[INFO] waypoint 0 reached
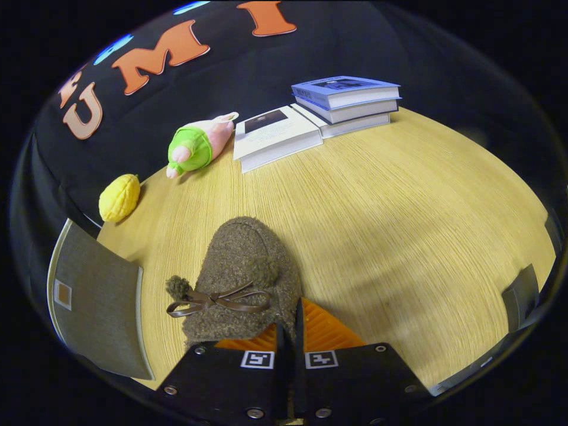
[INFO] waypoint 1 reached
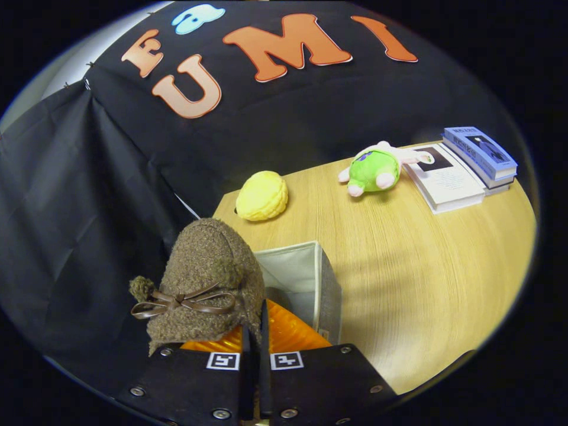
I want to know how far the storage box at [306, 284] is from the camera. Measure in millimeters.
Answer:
288
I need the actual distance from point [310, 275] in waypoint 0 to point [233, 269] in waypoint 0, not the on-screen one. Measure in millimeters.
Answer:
78
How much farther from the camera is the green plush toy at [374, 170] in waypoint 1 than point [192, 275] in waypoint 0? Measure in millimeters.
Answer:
167
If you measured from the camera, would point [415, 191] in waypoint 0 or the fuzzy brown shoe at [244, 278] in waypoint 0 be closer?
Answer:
fuzzy brown shoe at [244, 278] in waypoint 0
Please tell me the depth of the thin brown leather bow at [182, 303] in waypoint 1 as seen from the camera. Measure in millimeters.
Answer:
98
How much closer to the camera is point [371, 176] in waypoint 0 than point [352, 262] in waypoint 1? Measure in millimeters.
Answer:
112
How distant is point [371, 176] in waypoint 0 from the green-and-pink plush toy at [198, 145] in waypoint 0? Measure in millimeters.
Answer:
347
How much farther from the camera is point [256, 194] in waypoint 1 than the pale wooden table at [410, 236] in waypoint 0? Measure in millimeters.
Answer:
360
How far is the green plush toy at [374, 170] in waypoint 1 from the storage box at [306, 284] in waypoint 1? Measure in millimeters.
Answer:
308
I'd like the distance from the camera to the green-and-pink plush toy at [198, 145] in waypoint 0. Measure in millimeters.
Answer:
369
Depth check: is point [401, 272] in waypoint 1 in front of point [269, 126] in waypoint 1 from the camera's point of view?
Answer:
yep
